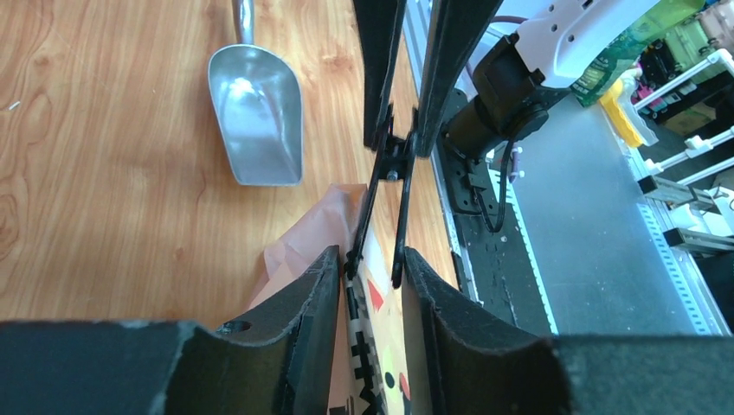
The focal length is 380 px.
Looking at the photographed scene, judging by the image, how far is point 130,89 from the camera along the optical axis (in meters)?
0.308

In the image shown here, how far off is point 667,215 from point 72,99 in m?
0.911

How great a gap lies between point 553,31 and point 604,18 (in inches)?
1.61

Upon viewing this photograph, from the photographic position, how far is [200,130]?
323mm

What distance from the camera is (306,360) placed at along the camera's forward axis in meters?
0.069

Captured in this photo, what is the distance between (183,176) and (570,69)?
353mm

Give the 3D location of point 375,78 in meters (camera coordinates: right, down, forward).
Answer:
(0.000, -0.044, 0.125)

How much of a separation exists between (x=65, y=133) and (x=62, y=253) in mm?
93

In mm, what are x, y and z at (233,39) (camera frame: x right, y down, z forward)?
(-146, -179, 387)

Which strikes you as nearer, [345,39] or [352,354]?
[352,354]

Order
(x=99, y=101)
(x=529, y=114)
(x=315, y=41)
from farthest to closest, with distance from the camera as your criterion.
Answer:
1. (x=315, y=41)
2. (x=529, y=114)
3. (x=99, y=101)

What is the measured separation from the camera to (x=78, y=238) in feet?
0.804

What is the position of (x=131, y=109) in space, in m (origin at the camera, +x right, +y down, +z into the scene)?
(-0.197, -0.083, 0.301)

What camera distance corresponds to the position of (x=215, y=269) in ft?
0.916

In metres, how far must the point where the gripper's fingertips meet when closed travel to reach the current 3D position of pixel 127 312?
0.189

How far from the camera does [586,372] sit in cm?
3.3

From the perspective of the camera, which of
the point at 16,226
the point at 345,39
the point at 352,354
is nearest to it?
the point at 352,354

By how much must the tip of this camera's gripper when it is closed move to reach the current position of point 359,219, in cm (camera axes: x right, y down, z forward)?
(-0.4, -1.4, -0.4)

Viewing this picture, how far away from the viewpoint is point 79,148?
0.884 feet

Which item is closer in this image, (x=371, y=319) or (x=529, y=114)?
(x=371, y=319)

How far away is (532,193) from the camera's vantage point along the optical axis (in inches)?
20.64

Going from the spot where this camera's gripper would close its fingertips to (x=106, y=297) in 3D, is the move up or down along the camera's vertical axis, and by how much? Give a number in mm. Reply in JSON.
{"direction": "down", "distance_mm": 39}

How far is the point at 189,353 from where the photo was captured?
3.3 cm

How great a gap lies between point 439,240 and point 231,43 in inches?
11.76

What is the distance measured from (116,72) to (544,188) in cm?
52.5

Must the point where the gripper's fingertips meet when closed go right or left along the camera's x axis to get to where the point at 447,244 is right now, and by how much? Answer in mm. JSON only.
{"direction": "right", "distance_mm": 81}

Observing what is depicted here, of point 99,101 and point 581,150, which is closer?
point 99,101
